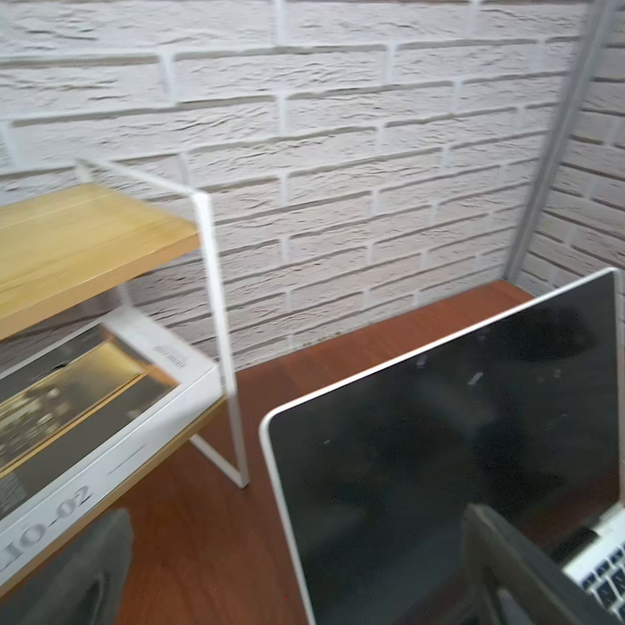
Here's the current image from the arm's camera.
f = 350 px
Query: How much distance separates the camera from the laptop lid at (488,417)?
A. 235mm
B. 141mm
Result: A.
Query: For alignment with the laptop lid, is a rightward move of the end effector required?
A. No
B. Yes
Result: B.
